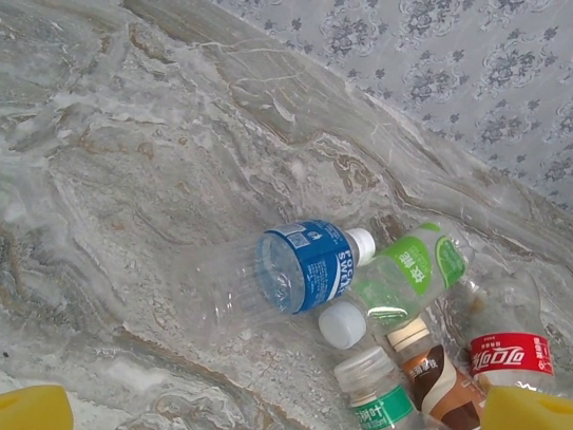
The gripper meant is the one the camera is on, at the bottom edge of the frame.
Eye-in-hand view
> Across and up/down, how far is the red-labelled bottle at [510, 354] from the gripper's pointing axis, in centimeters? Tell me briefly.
It's 19.4 centimeters to the right and 14.9 centimeters down.
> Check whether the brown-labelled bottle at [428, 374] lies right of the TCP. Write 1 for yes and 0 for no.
1
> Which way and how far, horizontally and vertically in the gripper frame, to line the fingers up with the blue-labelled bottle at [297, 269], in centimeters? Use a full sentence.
The gripper should go 1.4 centimeters to the right and 5.6 centimeters down.
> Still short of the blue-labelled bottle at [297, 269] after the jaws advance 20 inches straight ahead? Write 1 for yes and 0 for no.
0
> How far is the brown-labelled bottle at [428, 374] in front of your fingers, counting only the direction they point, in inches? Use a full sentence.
The forward offset of the brown-labelled bottle at [428, 374] from the gripper's fingertips along the gripper's pointing direction is 7.1 inches.
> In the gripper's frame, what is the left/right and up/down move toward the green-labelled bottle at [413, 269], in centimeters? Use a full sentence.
The gripper should go 10.8 centimeters to the right and 7.8 centimeters down.
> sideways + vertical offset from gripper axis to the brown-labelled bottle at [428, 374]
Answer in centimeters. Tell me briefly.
Go 12.0 centimeters to the right and 15.0 centimeters down.
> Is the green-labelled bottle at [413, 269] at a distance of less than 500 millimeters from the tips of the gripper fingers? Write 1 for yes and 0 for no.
1
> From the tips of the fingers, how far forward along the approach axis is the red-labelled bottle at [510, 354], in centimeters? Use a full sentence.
Depth-wise, along the approach, the red-labelled bottle at [510, 354] lies in front of the fingers by 20.3 centimeters.
